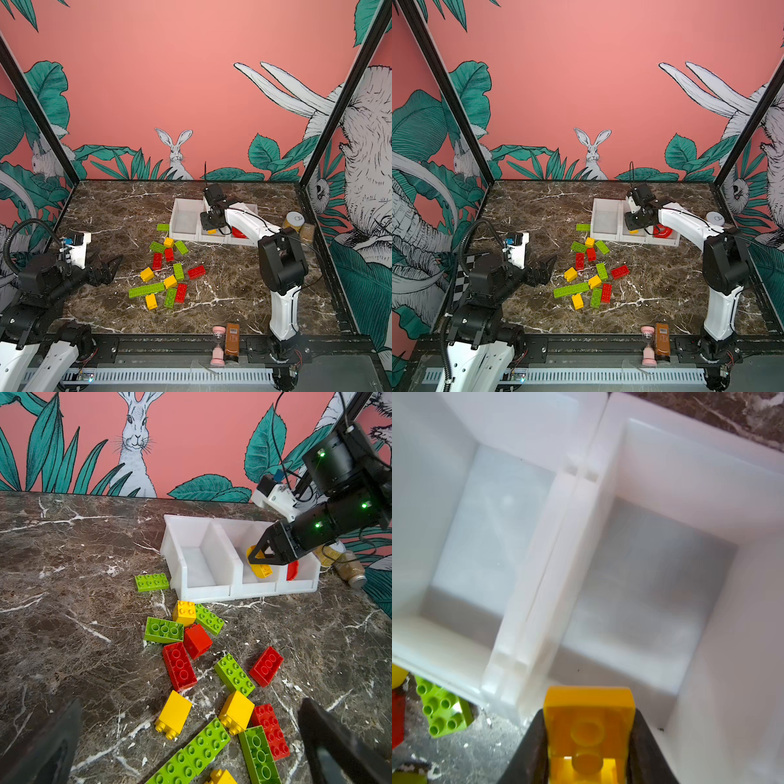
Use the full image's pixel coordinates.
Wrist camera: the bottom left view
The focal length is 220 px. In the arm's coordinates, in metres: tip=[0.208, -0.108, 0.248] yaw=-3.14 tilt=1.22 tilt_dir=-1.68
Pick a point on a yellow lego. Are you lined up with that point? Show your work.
Yellow lego: pixel (260, 569)
Where the gripper would land if lowered straight down: (125, 770)
Error right in the picture: about 0.207 m
Error up in the picture: about 0.297 m
Picture right, in the arm's axes = (cos(yaw), sin(yaw)) = (cos(-3.14), sin(-3.14)) = (-1.000, -0.002)
Picture up, in the arm's axes = (-sin(yaw), cos(yaw)) = (0.002, -1.000)
Move = error right * picture right + error up * picture up = 0.207 * (-1.000, -0.002) + 0.297 * (0.002, -1.000) = (-0.206, -0.297) m
Target = tip + move = (0.208, -0.108) + (-0.206, -0.297) = (0.002, -0.405) m
Distance to move = sqrt((-0.206)^2 + (-0.297)^2) = 0.361 m
Lined up (within 0.02 m)? 0.361 >= 0.02, so no
